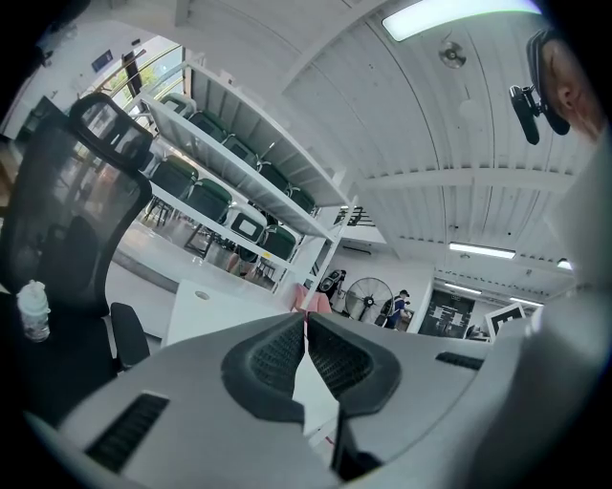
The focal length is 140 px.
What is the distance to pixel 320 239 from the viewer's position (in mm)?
2021

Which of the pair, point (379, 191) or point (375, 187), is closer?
point (375, 187)

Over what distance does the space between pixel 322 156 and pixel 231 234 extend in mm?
1962

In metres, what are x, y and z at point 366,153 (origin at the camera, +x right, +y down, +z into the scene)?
(0.993, -1.436, 2.016)

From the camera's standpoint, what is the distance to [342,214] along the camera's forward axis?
258.55 inches

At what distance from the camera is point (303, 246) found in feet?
6.45

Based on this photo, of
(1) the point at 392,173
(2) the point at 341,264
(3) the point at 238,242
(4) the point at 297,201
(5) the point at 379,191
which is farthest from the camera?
(2) the point at 341,264

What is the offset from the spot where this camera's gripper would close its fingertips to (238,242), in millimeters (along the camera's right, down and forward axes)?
(-457, -55, 825)

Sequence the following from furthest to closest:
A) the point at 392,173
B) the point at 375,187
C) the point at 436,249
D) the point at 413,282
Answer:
the point at 413,282 → the point at 436,249 → the point at 375,187 → the point at 392,173

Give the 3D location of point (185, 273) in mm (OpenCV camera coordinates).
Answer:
(-866, 229, 875)

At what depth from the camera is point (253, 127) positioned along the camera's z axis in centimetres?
106.3

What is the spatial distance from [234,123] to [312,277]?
1684 millimetres

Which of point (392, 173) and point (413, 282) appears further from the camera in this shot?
point (413, 282)

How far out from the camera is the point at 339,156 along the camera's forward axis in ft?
6.99

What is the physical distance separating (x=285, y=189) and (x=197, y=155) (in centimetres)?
88.6

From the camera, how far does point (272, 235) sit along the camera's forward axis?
1229 millimetres

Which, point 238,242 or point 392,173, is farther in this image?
point 392,173

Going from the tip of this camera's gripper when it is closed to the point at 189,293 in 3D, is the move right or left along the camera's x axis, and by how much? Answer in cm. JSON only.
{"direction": "left", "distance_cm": 43.0}

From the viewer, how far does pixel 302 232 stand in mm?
1915

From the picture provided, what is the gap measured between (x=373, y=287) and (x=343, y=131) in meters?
2.69

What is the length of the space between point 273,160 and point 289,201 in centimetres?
71.6

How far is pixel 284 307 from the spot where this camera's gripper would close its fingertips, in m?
1.63

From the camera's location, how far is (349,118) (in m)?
1.60

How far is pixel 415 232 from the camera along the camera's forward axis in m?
3.15

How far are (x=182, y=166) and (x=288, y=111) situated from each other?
1.63m

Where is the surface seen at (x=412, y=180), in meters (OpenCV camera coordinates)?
(1.638, -0.952, 1.813)

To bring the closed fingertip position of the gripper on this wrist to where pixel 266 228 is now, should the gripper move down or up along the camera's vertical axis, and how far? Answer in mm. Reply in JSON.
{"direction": "up", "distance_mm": 175}
